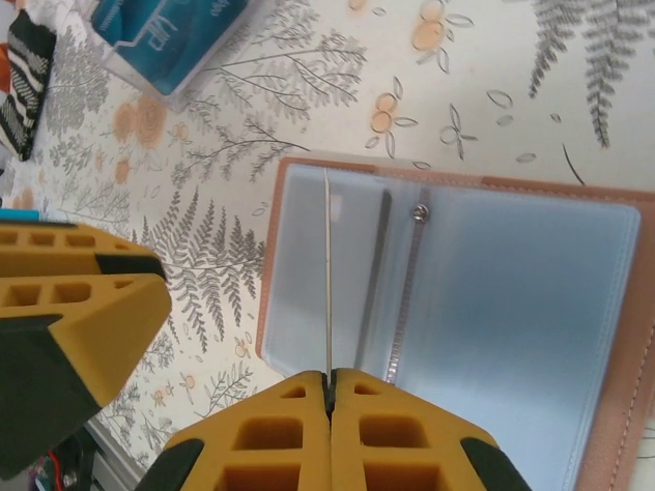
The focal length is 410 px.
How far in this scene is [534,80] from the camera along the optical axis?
0.443ft

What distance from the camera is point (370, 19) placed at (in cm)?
17.6

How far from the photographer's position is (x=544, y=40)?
13.3 centimetres

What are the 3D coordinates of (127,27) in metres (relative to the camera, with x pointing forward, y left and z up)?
(0.230, 0.114, 0.124)

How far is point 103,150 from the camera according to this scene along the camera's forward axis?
0.34 m

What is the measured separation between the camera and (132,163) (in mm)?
310

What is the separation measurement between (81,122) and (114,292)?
31.9 centimetres

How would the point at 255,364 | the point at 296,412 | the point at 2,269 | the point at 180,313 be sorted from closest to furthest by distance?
the point at 296,412, the point at 2,269, the point at 255,364, the point at 180,313

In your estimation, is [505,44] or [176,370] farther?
[176,370]

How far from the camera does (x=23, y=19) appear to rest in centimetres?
42.1

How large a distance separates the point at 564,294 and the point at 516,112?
6.3 centimetres

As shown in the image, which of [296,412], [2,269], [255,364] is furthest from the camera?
[255,364]

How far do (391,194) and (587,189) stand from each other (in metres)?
0.06

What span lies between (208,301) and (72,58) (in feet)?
1.01

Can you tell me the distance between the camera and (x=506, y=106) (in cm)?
14.1

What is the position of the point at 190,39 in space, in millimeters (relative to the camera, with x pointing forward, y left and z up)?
(230, 78, 117)

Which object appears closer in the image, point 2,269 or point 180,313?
point 2,269

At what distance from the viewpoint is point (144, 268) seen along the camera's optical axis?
0.15 m

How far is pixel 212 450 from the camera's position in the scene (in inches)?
2.39

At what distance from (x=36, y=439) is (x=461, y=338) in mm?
139

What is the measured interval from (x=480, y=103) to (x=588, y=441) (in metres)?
0.12

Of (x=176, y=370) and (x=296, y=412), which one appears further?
(x=176, y=370)

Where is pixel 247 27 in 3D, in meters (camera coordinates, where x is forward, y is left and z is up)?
(0.226, 0.045, 0.122)
